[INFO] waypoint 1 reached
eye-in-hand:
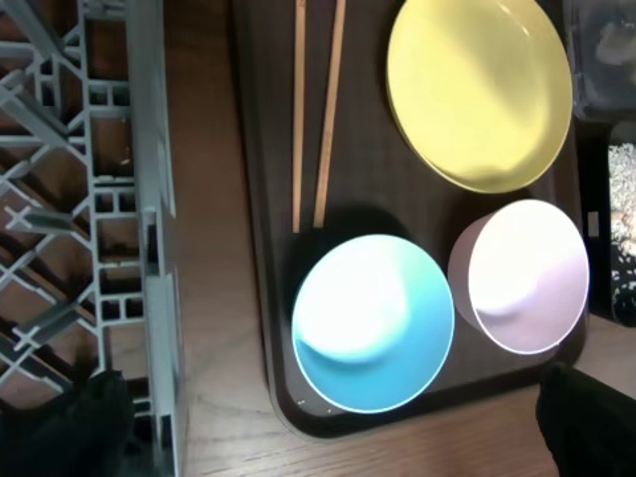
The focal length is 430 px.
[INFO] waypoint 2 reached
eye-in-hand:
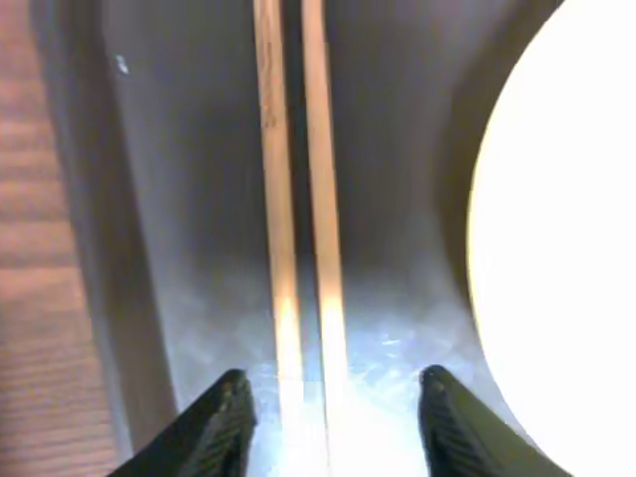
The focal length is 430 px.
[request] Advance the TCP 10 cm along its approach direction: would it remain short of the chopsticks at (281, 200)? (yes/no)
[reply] No
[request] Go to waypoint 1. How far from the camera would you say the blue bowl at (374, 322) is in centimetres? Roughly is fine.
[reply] ~33 cm
